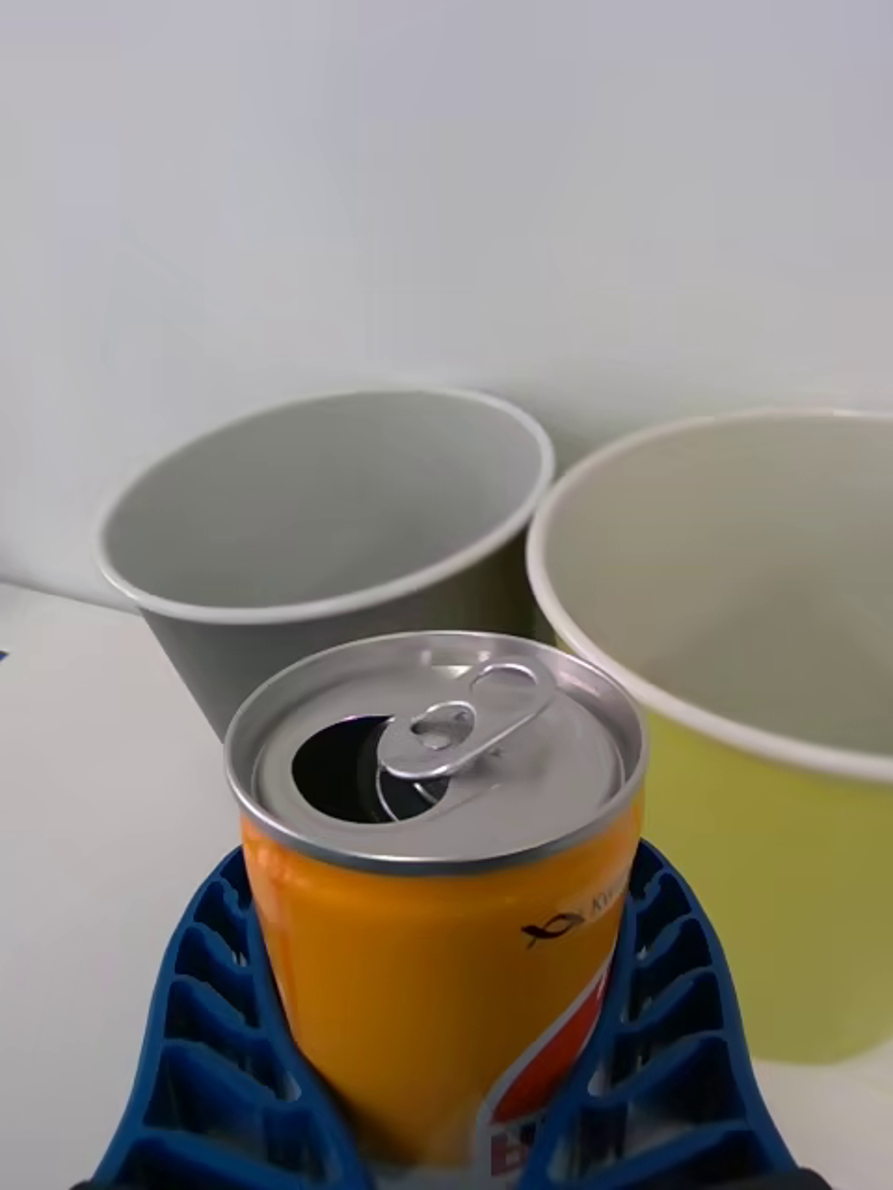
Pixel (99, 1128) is 0.0 centimeters above the table.
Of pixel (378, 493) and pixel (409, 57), pixel (378, 493) is lower.
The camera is 37.3 centimeters above the table.
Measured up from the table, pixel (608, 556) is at 18.7 centimeters.
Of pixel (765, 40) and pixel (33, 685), pixel (33, 685) is lower.
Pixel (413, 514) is 15.6 centimeters above the table.
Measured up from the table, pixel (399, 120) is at 35.1 centimeters.
